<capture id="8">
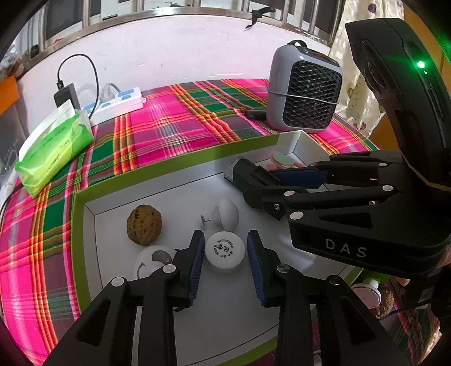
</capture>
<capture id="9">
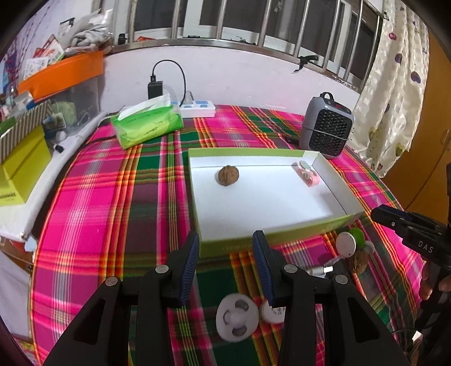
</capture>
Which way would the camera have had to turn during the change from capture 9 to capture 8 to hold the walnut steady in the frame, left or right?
left
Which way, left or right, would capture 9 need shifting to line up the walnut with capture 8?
left
